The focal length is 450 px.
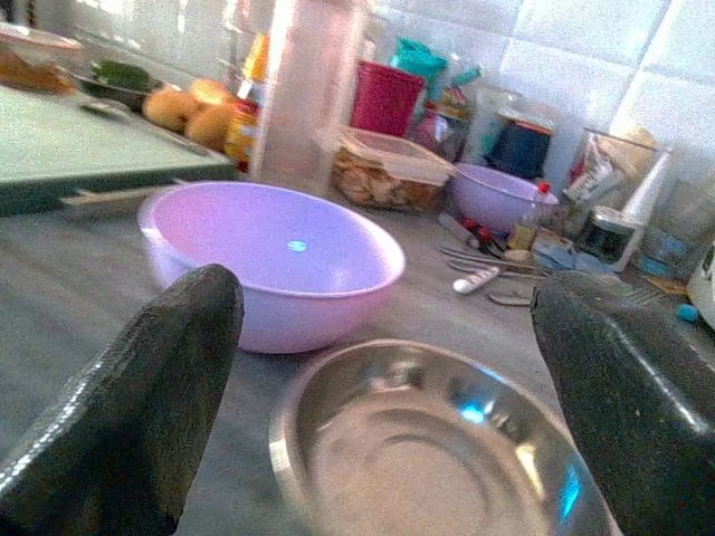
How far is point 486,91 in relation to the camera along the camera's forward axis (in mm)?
672

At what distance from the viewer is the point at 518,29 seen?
655mm

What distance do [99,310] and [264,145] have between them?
0.855ft

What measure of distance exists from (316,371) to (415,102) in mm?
513

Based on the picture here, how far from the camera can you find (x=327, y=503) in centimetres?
16.4

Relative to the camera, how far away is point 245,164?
51.2cm

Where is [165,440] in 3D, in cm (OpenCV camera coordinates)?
(-2.7, 2.5, 6.3)

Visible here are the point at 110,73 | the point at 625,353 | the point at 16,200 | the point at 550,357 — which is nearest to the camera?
the point at 625,353

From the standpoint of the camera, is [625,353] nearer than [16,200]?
Yes

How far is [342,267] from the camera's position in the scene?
1.018 feet

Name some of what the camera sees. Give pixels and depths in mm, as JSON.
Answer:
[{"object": "steel bowl", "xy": [423, 447], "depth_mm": 205}]

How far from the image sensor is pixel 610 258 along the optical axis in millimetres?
525

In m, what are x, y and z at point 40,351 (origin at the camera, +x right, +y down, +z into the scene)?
(-0.143, 0.041, 0.203)

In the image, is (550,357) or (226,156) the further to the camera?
(226,156)

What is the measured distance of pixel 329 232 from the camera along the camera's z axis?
12.35 inches

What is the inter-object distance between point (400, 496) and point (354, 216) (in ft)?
0.582

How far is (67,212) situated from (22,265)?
0.254 feet

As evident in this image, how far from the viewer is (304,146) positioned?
0.459 metres
